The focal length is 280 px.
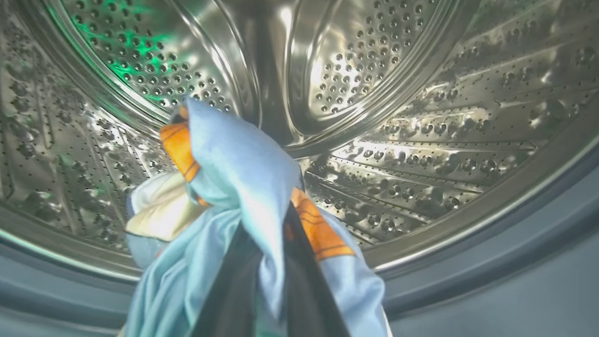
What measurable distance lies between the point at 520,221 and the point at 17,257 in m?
0.243

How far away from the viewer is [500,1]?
297 millimetres

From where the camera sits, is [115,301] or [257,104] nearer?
[115,301]

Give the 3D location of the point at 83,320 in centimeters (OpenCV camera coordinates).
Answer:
(-10.7, 7.5, 12.5)

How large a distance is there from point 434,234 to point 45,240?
0.219 metres

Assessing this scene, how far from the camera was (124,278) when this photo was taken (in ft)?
0.500

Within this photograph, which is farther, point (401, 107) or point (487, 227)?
point (401, 107)

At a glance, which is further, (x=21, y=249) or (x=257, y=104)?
(x=257, y=104)

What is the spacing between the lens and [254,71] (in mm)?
357

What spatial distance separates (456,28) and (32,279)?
43.8cm

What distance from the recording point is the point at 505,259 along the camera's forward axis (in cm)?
13.4

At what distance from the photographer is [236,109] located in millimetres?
382

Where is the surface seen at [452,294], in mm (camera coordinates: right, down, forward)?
(76, 63, 141)

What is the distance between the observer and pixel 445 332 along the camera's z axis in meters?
0.132

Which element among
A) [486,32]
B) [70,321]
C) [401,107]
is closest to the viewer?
[70,321]

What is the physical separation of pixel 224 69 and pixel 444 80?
272mm

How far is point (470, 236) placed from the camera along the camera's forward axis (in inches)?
5.98

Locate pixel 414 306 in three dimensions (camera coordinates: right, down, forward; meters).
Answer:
(0.060, 0.072, 0.147)

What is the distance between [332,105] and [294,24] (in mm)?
129

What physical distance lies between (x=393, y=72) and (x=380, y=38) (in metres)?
0.050

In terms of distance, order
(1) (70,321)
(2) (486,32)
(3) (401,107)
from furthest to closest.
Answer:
(3) (401,107) → (2) (486,32) → (1) (70,321)

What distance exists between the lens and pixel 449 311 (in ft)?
0.449

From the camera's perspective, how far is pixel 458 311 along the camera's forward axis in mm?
134
